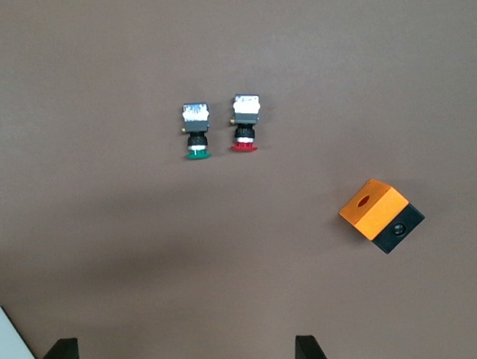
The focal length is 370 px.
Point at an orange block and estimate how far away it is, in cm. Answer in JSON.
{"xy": [377, 203], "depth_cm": 49.3}
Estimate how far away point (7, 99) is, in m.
0.55
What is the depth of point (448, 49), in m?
0.51
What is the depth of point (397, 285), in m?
0.60
